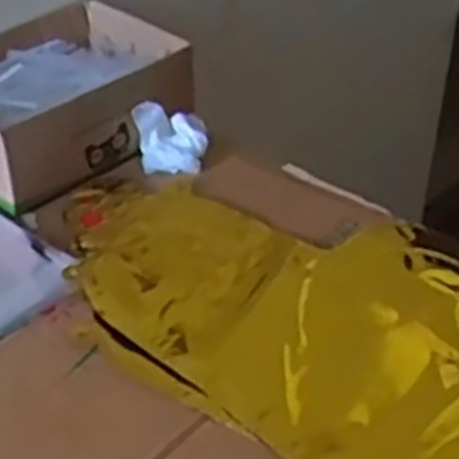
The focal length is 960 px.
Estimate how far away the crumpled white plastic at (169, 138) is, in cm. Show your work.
Edges: (138, 137), (208, 137)
Actual size ≈ 5.2 cm
Apparent size = 208 - 138 = 70 px
Distance = focal length × actual size / apparent size = 960 × 5.2 / 70 = 71.3 cm
